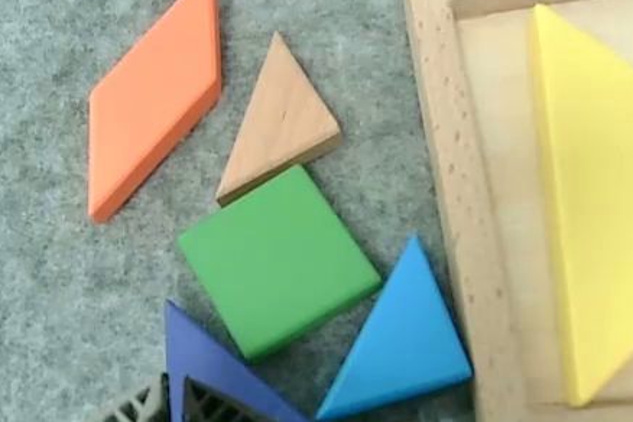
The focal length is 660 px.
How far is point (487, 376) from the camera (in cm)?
13.8
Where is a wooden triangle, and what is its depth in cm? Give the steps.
Pixel: (279, 122)
Opposite edges: (244, 117), (331, 148)
Size in the image = √((331 − 244)² + (148 − 117)²) = 92 px
Actual size ≈ 2.3 cm
Distance = focal length × actual size ÷ size in the image = 660 × 2.3 ÷ 92 = 16.5 cm
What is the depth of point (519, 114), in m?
0.151
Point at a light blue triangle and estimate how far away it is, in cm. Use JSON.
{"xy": [399, 336], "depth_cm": 13.7}
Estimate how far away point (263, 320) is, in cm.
14.7
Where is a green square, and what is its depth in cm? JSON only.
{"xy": [279, 259], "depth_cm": 14.9}
